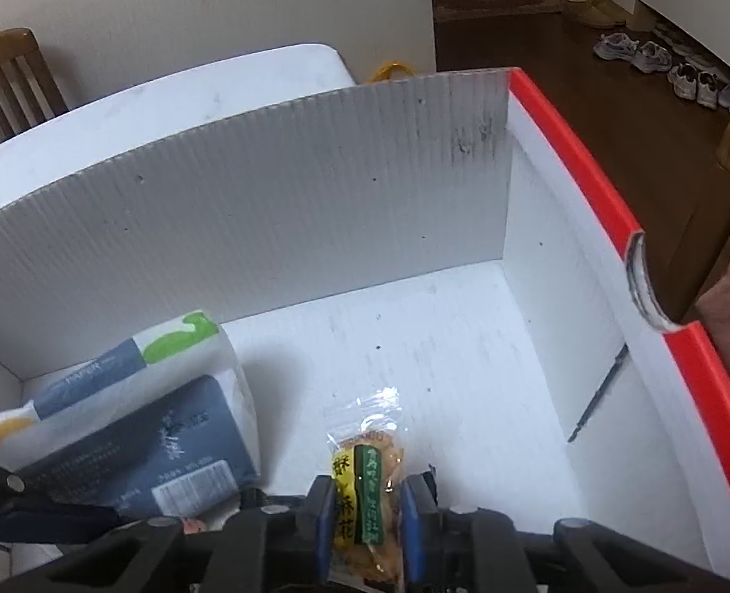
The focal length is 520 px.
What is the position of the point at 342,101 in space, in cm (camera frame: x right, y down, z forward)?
(-0.8, -6.9, 17.2)

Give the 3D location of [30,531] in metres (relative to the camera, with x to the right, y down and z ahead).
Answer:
(-0.108, 0.070, 0.126)

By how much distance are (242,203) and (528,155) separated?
0.108 metres

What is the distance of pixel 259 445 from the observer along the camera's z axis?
0.676 ft

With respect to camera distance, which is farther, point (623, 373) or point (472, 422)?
point (472, 422)

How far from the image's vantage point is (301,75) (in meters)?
0.393

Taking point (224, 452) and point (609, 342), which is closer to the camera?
point (609, 342)

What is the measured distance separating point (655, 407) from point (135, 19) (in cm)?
119.2

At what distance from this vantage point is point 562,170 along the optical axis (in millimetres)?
144

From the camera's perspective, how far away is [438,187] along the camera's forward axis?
0.679 ft

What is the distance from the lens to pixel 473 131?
0.612 feet

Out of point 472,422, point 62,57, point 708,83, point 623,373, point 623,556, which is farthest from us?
point 708,83

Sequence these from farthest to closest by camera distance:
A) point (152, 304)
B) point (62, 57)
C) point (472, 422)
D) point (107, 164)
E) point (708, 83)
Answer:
point (708, 83), point (62, 57), point (152, 304), point (472, 422), point (107, 164)

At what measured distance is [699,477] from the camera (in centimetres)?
9.2

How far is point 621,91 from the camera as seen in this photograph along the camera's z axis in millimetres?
1631

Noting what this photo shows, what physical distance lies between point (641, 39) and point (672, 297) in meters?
1.980

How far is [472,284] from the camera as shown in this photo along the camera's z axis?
0.241 meters

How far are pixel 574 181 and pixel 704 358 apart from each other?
65mm

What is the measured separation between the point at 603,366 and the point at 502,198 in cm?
9.5

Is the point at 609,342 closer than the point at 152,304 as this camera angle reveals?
Yes

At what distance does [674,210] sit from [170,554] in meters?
1.517

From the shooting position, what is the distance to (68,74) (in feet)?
3.194

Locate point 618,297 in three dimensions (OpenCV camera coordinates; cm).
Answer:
(6.7, -0.1, 12.4)
